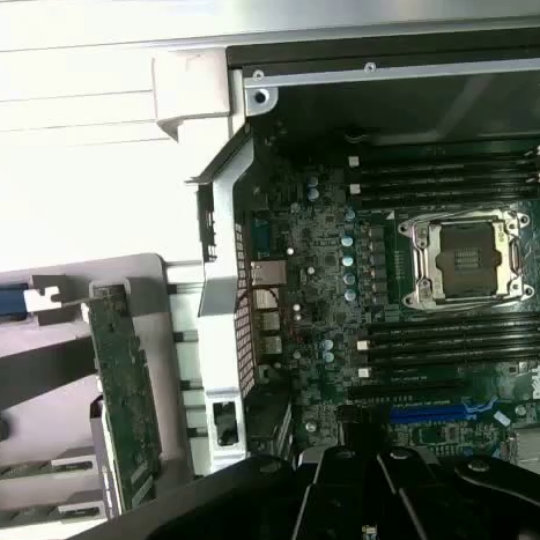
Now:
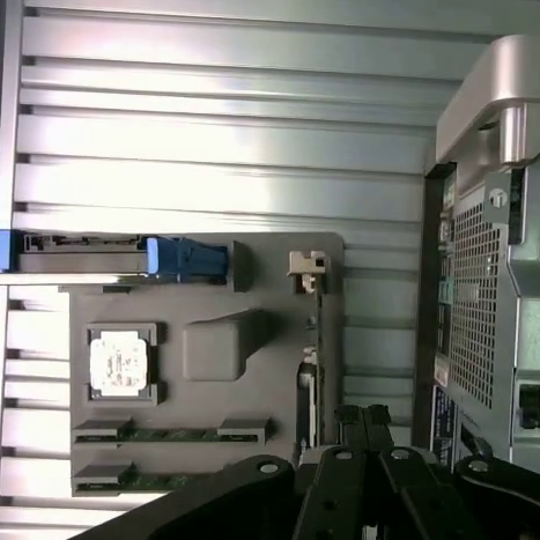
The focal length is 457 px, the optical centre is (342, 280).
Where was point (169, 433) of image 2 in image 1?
[10, 469]
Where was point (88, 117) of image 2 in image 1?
out of view
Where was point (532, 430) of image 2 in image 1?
[231, 447]
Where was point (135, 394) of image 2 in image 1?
out of view
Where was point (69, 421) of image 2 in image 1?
out of view
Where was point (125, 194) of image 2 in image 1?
out of view
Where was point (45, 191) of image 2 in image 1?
out of view
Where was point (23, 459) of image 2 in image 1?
out of view
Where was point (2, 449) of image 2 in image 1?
out of view
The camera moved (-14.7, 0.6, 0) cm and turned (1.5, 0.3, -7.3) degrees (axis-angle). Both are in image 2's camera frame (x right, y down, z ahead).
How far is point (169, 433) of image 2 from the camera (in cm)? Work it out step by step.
In image 1: (10, 469)
Lens distortion: small
With the camera's turn undone = (10, 469) rotated by (-1.5, -0.3, 7.3) degrees = (-19, 439)
Shift in x = -19 - 169 = -188 px
Pixels from centre = -19 - 342 = -361 px
Depth = (focal length × move right - pixels from centre × move ahead) / shift = (457 × (-14.7) - (-361) × 0) / (-188) = (-6717.9 - 0) / (-188) = -6717.9 / (-188) = 35.7 cm
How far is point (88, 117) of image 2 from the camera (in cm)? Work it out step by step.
In image 1: out of view, so can't triangulate
Depth ≈ 36.7 cm
